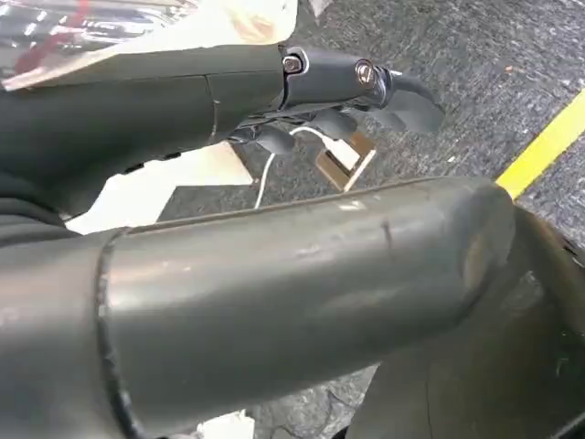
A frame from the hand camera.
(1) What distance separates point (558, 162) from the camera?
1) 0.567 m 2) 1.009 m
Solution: 1
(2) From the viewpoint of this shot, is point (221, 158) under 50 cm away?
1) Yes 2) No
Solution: 2
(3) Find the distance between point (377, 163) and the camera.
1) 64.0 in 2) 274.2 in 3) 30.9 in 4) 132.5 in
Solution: 3
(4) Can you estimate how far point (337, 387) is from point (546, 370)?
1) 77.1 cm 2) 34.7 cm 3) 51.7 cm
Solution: 1
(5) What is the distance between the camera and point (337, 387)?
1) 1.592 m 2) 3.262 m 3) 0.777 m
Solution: 3
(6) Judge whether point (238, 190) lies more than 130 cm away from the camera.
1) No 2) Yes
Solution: 1
